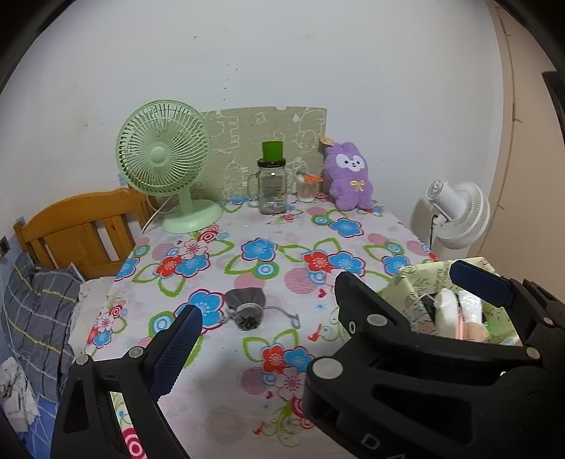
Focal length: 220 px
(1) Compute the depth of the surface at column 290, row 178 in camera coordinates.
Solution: Around 0.67 metres.
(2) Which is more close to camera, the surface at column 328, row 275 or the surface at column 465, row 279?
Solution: The surface at column 465, row 279.
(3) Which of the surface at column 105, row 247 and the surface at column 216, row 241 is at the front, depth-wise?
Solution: The surface at column 216, row 241.
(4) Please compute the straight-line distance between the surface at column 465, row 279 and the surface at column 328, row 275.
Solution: Around 0.26 metres.
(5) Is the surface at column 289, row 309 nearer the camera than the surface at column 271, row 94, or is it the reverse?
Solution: The surface at column 289, row 309.
